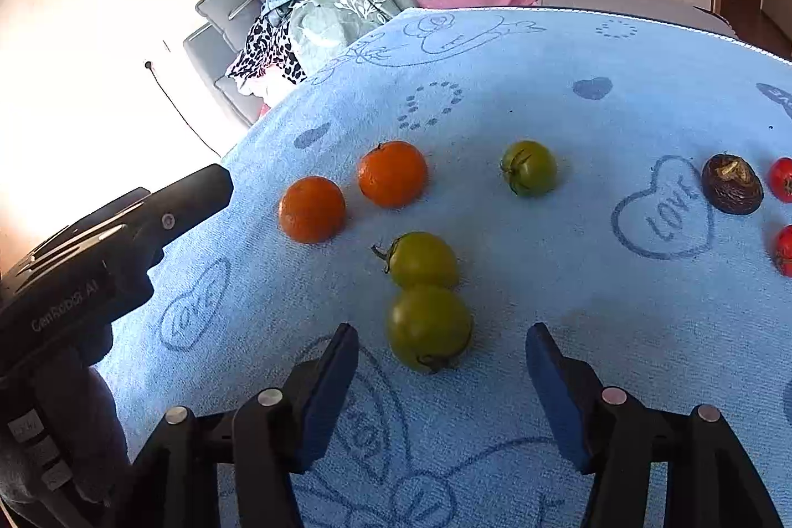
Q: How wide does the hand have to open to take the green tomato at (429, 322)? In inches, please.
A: About 1.2 in across.
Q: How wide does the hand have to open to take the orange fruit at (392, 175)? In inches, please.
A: About 1.5 in across.
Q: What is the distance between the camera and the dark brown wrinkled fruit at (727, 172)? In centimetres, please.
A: Maybe 12.9 cm.
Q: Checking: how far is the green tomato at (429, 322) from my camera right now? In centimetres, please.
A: Around 11.9 cm.
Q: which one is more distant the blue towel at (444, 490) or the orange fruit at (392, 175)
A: The farther one is the orange fruit.
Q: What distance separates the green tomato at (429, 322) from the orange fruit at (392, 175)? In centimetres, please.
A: Close to 8.7 cm.
